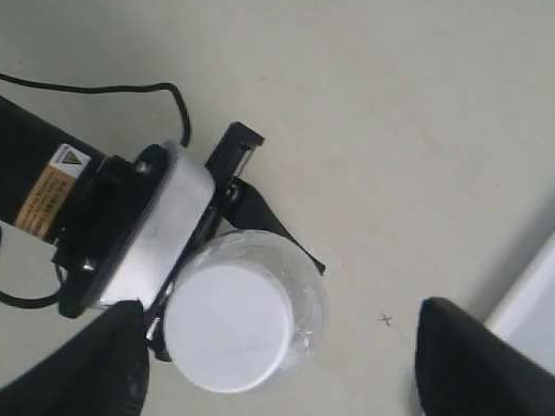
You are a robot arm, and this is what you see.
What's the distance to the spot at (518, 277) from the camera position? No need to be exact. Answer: 0.35 m.
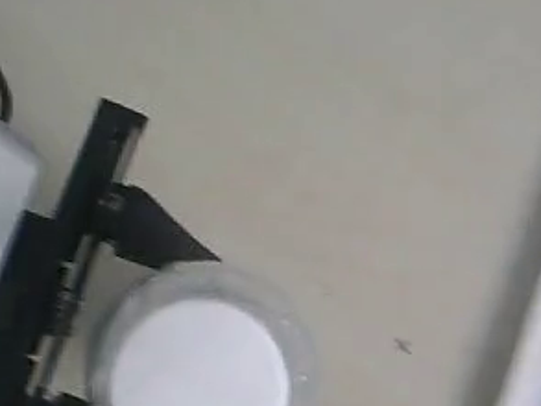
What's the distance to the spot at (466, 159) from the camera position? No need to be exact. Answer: 0.45 m.
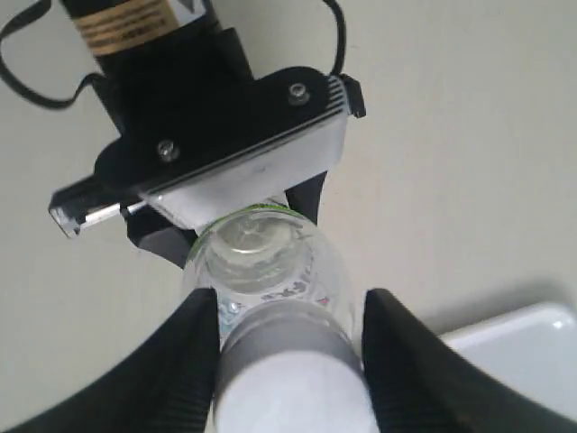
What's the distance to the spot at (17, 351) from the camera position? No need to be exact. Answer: 0.31 m.
